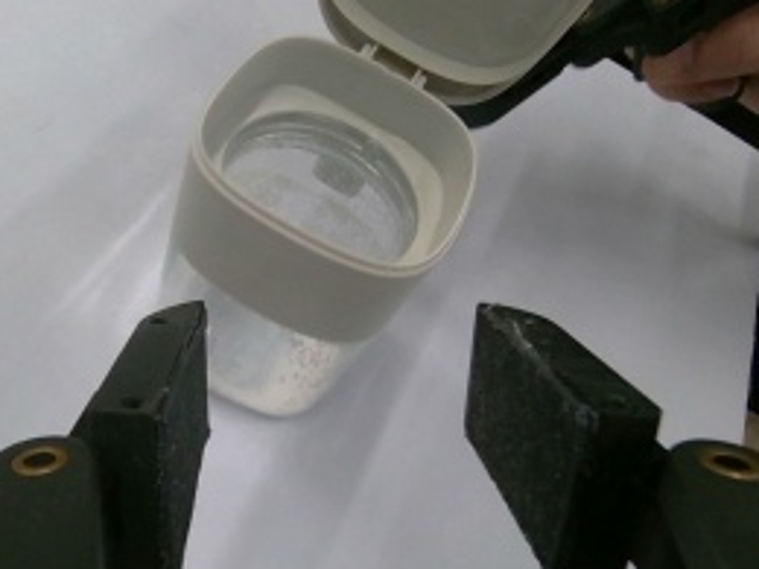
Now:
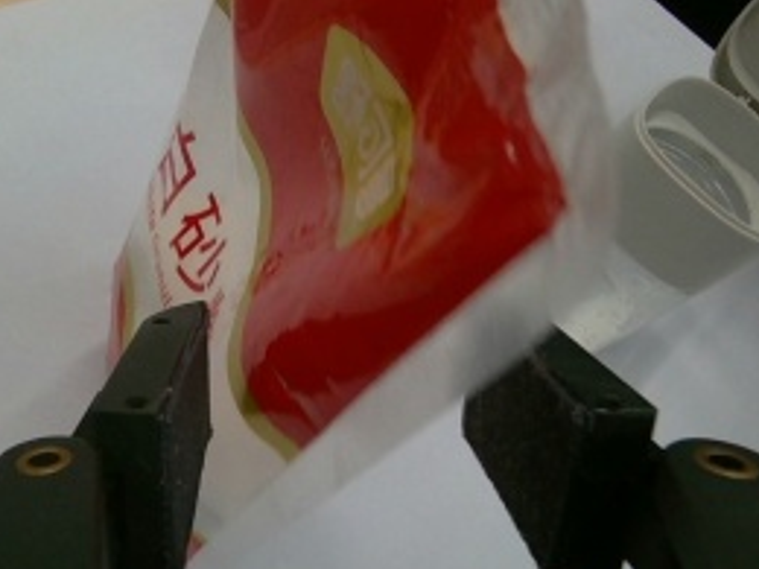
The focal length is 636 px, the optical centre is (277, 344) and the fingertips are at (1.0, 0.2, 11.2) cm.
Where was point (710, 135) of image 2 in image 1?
[346, 102]
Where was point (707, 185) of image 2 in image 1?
[361, 176]
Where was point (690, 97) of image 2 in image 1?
[306, 64]
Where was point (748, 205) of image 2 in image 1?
[412, 185]
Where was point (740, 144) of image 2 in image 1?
[384, 108]
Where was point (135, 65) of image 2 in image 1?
out of view
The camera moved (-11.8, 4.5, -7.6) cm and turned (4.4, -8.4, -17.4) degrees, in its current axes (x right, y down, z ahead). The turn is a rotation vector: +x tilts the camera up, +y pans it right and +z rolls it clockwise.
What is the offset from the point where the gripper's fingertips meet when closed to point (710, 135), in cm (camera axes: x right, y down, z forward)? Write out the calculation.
In image 1: (346, 102)
Lens distortion: small
With the camera's turn undone = (346, 102) rotated by (-4.4, 8.4, 17.4) degrees = (502, 194)
Disparity in x = 502 - 710 = -208 px
Pixels from centre = 502 - 277 = 225 px
Depth = (focal length * move right - pixels from centre * move ahead) / disparity = (636 * (-11.8) - 225 * (-7.6)) / (-208) = (-7504.8 - (-1710)) / (-208) = -5794.8 / (-208) = 27.9 cm
Right of the camera: about 19.3 cm
Down from the camera: about -9.3 cm
Offset = (right, down, depth) - fingertips = (19.3, -9.3, 27.9) - (1.0, 0.2, 11.2) = (18.3, -9.5, 16.7) cm
Between the fingers? no
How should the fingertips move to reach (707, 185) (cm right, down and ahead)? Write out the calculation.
In image 1: (361, 176)
Lens distortion: small
With the camera's turn undone = (361, 176) rotated by (-4.4, 8.4, 17.4) degrees = (496, 269)
Disparity in x = 496 - 707 = -211 px
Pixels from centre = 496 - 277 = 219 px
Depth = (focal length * move right - pixels from centre * move ahead) / disparity = (636 * (-11.8) - 219 * (-7.6)) / (-211) = (-7504.8 - (-1664.4)) / (-211) = -5840.4 / (-211) = 27.7 cm
Right of the camera: about 19.0 cm
Down from the camera: about -7.0 cm
Offset = (right, down, depth) - fingertips = (19.0, -7.0, 27.7) - (1.0, 0.2, 11.2) = (18.0, -7.2, 16.5) cm
Between the fingers? no
